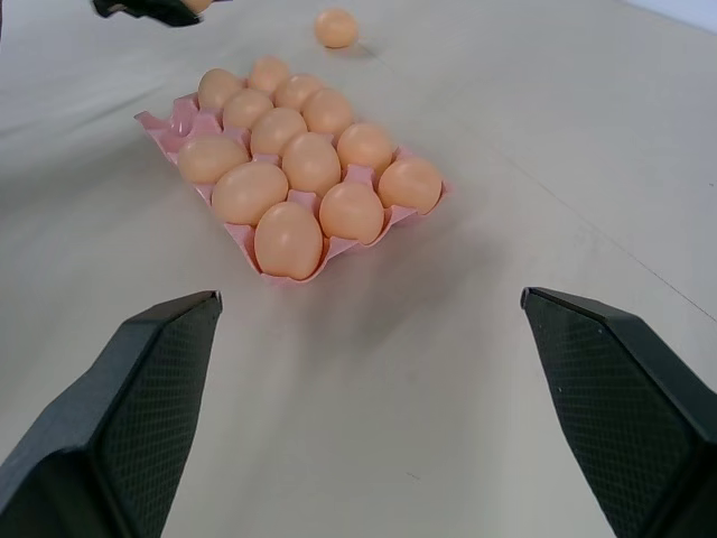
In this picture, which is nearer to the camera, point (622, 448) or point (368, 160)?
point (622, 448)

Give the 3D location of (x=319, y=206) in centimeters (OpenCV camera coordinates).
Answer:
(-2.0, -3.8, 28.3)

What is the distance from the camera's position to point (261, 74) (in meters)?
0.385

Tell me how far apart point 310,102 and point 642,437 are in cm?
32.5

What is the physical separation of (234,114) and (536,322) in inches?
11.98

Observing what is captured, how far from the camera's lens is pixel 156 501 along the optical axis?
6.7cm

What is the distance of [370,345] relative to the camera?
24.8cm

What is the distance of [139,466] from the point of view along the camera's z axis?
0.063 meters

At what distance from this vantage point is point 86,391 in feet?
0.200

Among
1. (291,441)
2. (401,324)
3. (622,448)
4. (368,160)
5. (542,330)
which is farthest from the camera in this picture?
(368,160)

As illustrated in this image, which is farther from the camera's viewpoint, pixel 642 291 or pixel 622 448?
pixel 642 291

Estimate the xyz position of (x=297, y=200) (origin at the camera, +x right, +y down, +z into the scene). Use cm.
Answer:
(-3.4, -4.2, 28.1)

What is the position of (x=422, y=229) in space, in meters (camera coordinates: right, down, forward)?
(0.050, -0.026, 0.311)

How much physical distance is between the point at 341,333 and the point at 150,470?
0.190m

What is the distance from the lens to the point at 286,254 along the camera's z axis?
0.827ft

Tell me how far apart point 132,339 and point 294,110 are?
0.935 feet

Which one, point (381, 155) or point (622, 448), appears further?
point (381, 155)

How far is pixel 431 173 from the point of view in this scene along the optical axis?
11.29 inches

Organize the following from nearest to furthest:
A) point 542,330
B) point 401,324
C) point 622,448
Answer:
point 622,448, point 542,330, point 401,324

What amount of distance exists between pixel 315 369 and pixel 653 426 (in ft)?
0.624

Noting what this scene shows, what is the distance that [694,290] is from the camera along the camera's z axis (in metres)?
0.267

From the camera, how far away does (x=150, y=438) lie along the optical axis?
0.217 ft

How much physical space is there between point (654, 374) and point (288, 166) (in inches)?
10.26
